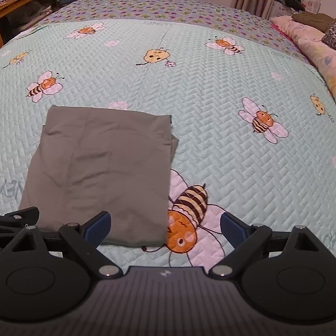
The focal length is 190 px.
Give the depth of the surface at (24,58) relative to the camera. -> About 50.0cm from the camera.
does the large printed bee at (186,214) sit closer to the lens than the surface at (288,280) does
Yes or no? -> No
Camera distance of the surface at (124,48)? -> About 52.9cm.
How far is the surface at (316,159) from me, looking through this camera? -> Depth: 37.5cm.
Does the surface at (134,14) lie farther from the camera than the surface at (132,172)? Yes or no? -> Yes
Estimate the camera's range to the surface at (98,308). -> About 4.0cm from the camera.
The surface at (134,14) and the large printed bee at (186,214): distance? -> It's about 99.8cm.
